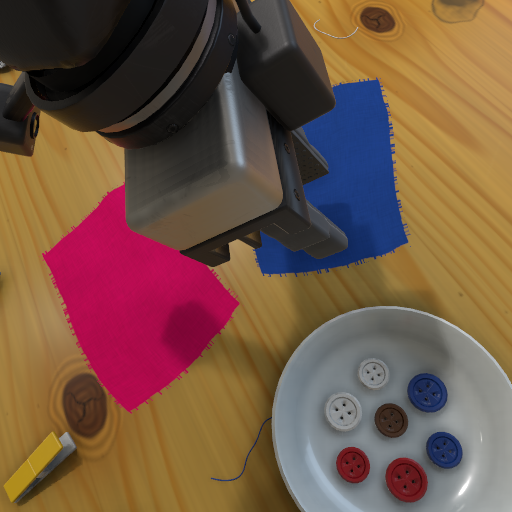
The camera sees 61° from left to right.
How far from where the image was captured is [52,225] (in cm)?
32.7

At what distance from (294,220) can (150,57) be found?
2.68 inches

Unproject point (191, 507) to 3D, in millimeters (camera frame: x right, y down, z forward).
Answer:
(-35, 136, 235)

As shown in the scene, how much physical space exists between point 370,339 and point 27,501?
0.718 feet

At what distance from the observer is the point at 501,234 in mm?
261

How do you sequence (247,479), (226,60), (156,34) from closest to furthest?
(156,34)
(226,60)
(247,479)

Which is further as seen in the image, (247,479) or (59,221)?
(59,221)

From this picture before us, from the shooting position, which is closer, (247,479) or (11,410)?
(247,479)

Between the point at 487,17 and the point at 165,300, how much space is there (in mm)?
315

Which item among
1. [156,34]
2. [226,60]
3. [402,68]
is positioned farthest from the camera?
[402,68]

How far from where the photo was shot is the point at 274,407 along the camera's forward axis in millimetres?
225

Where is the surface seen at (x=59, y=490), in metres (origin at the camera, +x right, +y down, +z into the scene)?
(-0.113, 0.135, 0.251)

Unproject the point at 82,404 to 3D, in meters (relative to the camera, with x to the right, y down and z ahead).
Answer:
(-0.107, 0.092, 0.269)

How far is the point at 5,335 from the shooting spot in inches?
11.73

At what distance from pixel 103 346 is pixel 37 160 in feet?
0.58

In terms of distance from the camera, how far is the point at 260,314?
0.27 m

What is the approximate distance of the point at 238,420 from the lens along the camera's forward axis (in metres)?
0.25

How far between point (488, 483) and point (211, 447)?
5.54 inches

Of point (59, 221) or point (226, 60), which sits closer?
point (226, 60)

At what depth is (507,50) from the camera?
312mm

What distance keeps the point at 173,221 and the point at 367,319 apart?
0.459 ft

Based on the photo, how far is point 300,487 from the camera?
0.21 m

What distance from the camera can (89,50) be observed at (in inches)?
4.19
